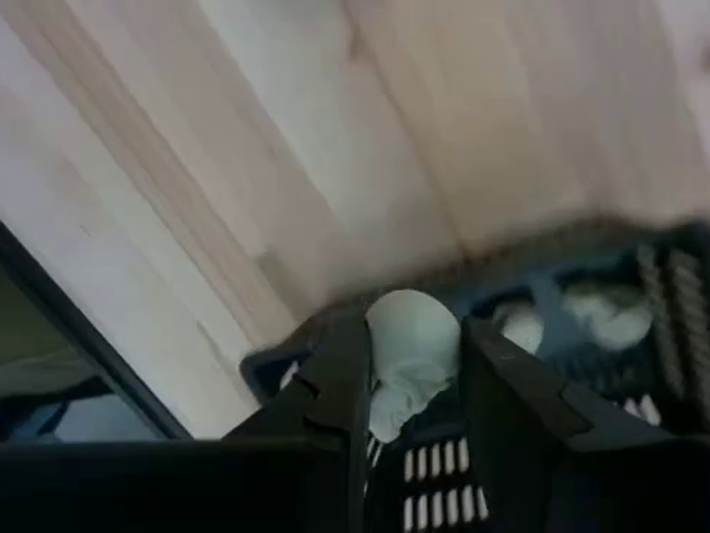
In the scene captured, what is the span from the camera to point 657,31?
15.1cm

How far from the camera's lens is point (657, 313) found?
0.17 metres

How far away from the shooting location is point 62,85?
0.660ft

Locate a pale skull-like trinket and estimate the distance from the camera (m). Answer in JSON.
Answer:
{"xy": [406, 348], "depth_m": 0.102}

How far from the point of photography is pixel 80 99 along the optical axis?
0.20 m

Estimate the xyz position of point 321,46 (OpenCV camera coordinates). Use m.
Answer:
(-0.012, -0.079, 0.175)

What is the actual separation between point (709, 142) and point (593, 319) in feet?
0.24

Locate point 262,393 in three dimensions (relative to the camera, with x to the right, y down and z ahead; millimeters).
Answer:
(-33, 45, 175)

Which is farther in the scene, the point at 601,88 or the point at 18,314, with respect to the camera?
the point at 18,314

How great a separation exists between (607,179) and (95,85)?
20.3 centimetres

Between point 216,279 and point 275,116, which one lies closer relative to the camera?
point 275,116

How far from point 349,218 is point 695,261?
0.400ft

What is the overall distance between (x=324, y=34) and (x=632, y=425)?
6.27 inches

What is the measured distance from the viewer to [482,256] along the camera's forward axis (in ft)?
0.64

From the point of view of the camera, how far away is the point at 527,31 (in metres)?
0.16

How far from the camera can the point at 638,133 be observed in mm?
165

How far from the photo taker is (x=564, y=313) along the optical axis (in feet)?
0.64

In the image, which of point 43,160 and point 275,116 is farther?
point 43,160
